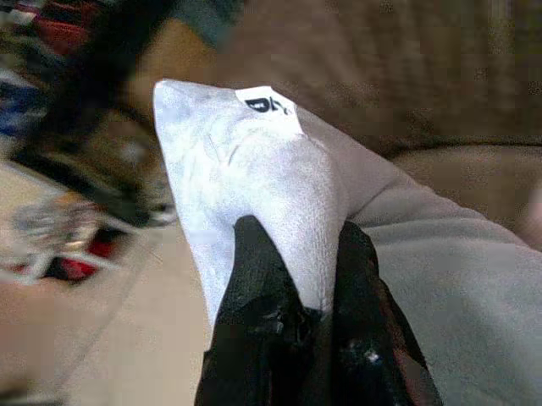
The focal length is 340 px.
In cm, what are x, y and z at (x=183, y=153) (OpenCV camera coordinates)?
(-3.5, -1.9, 13.5)

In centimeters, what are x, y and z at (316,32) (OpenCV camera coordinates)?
(6.1, -23.9, 48.8)

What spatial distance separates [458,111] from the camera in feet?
1.546

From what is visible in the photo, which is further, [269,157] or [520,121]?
[520,121]

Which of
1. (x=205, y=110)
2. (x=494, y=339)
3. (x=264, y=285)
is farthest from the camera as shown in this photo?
(x=205, y=110)

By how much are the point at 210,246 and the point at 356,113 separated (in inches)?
18.71

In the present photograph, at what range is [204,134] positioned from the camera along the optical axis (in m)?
0.129

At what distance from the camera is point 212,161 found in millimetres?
114

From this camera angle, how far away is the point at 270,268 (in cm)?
6.2

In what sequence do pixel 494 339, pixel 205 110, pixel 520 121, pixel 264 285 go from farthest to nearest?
pixel 520 121
pixel 205 110
pixel 494 339
pixel 264 285

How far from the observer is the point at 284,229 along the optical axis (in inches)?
2.55

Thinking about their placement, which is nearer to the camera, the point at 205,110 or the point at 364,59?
the point at 205,110

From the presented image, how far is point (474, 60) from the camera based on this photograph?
0.415m

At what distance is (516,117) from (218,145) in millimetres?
465

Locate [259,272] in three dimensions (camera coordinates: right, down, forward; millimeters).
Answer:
(-2, 13, 62)

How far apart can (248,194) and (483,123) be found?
0.493 metres

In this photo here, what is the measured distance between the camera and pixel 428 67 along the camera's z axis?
0.449m

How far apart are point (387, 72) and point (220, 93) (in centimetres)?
39.8

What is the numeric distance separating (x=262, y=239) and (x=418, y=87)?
483 mm

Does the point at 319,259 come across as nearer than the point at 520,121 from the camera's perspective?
Yes

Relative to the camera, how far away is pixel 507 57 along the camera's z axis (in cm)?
39.4

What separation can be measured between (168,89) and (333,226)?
12.7 cm

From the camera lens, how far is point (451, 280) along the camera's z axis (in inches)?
3.83
